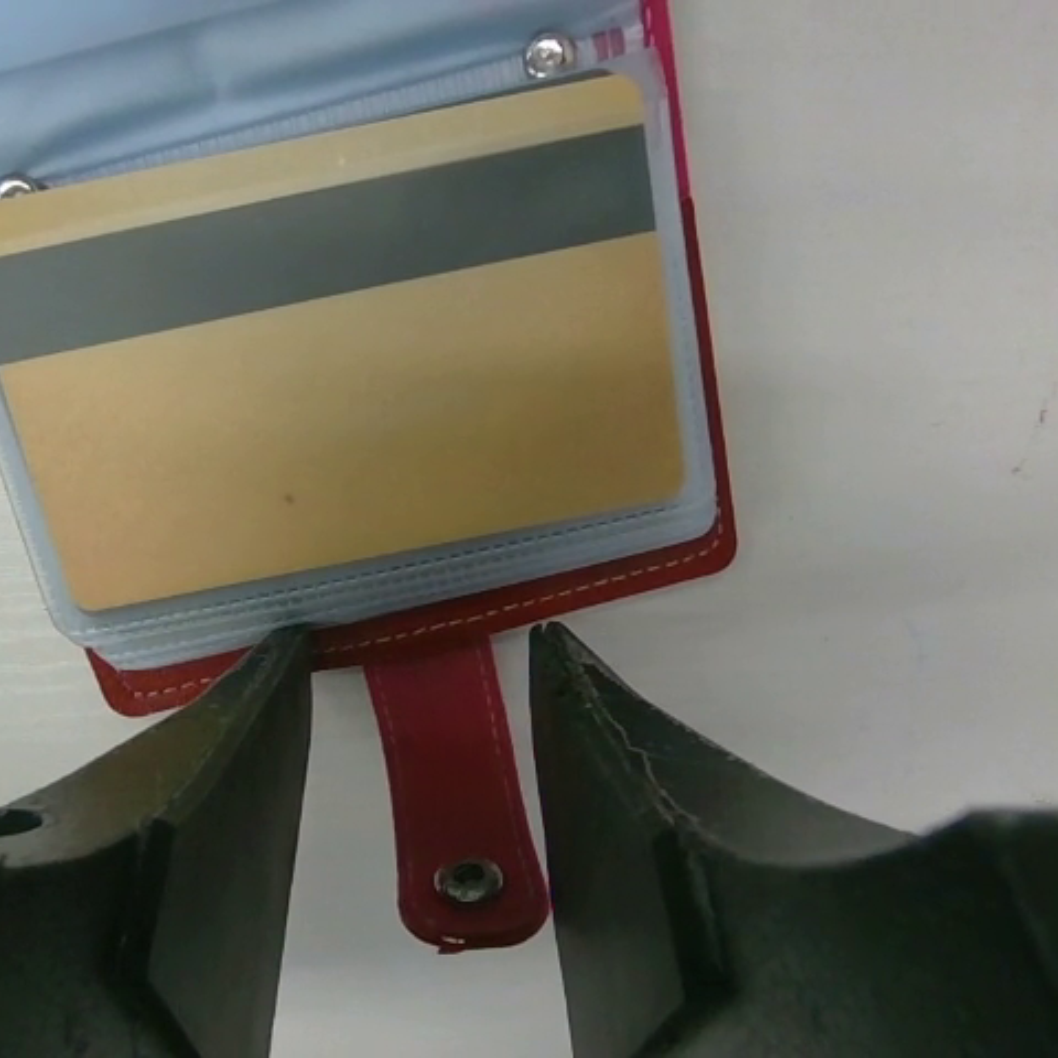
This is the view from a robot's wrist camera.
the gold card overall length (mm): 84
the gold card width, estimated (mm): 53
